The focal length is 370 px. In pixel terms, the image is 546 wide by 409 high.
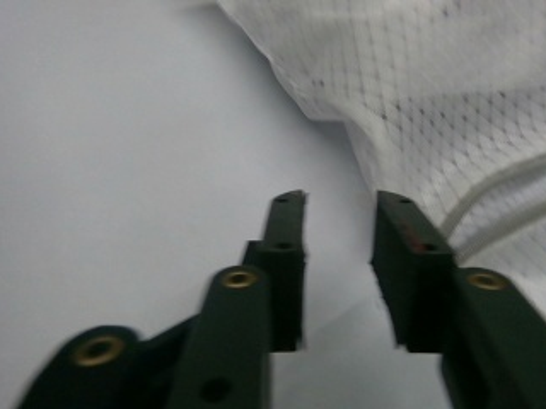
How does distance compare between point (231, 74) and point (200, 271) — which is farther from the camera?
point (231, 74)

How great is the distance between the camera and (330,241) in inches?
5.88

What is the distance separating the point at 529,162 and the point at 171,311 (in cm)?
16.1

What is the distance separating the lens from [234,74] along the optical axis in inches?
9.17

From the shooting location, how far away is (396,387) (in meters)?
0.114

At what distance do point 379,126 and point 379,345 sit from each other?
0.089 metres

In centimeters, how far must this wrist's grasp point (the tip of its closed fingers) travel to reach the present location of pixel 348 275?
3.4

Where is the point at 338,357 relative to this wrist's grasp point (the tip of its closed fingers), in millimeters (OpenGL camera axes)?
(3, -43, -9)

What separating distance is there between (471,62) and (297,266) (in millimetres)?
131

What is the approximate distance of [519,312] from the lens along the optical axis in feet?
0.189

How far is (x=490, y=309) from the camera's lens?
2.32 inches

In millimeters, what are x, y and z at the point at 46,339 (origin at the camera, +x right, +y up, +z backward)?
(-76, -46, -131)

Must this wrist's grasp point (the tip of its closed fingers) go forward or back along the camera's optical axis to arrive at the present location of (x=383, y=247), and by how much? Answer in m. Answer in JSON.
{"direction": "back", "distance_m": 0.023}

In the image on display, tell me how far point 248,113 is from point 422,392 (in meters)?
0.157

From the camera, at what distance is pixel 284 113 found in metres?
0.205

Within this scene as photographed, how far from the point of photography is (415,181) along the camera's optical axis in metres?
0.158

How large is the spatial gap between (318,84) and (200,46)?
0.409ft

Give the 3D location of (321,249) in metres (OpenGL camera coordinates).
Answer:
(0.020, -0.018, -0.147)

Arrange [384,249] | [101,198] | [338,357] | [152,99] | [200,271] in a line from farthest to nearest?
1. [152,99]
2. [101,198]
3. [200,271]
4. [338,357]
5. [384,249]

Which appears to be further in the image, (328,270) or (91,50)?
(91,50)

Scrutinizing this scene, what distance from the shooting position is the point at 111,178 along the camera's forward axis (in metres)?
0.179

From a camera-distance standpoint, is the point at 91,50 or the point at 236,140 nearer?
the point at 236,140

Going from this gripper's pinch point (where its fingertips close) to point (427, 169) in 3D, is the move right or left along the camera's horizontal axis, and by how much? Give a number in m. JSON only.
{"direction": "right", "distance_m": 0.050}

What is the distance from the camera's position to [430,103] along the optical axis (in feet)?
0.511

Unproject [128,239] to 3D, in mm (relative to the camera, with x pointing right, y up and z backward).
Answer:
(-58, -14, -157)

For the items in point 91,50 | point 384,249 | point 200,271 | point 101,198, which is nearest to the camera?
point 384,249

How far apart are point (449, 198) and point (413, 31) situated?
70 millimetres
